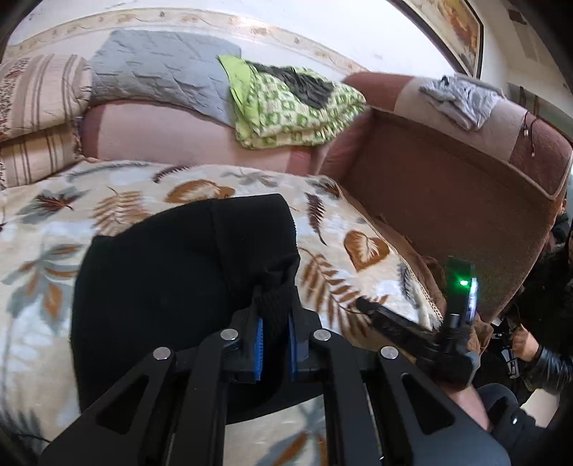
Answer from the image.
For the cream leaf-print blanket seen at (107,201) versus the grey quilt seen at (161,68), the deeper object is the grey quilt.
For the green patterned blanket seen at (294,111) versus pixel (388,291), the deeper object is the green patterned blanket seen at (294,111).
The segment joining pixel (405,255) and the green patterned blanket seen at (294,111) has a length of 48.9 cm.
